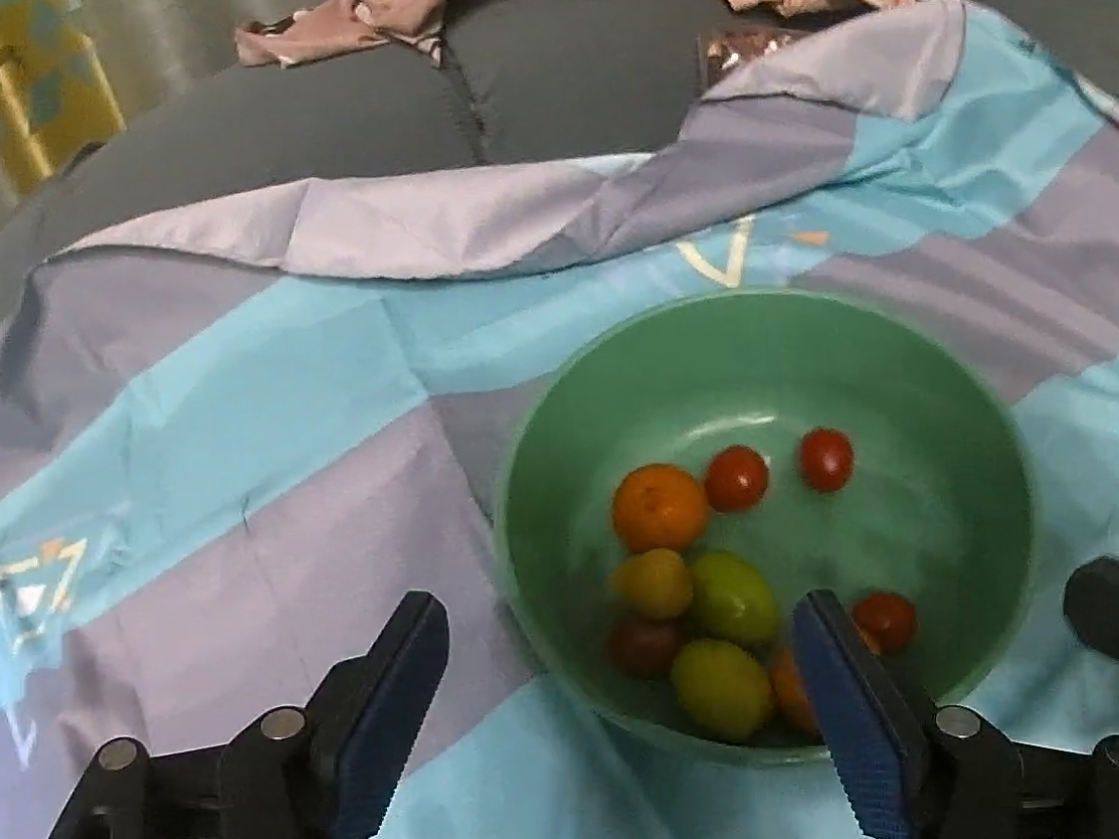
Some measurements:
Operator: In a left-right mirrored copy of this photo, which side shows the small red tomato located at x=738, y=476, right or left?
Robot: left
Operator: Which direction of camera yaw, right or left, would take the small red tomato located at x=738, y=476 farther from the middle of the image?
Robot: left
